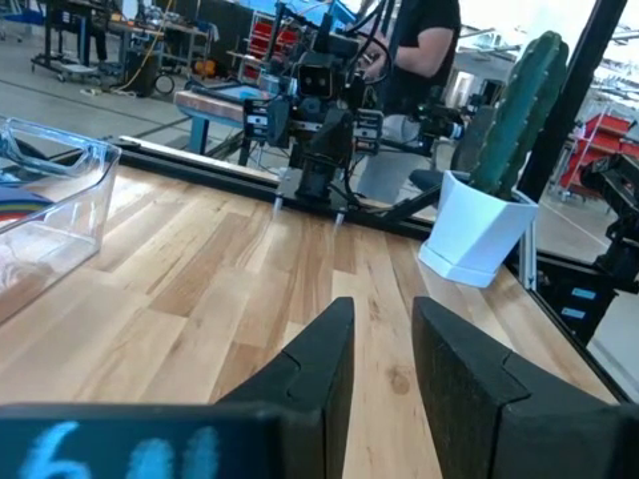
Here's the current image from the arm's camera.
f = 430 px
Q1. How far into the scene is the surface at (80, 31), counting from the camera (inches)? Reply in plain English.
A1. That's 186.6 inches.

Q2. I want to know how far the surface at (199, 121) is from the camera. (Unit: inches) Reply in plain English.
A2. About 73.2 inches from the camera.

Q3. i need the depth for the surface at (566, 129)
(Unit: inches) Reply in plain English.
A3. The camera is 27.3 inches from the surface at (566, 129).

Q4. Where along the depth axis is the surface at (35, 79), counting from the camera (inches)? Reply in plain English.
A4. Depth: 178.5 inches.

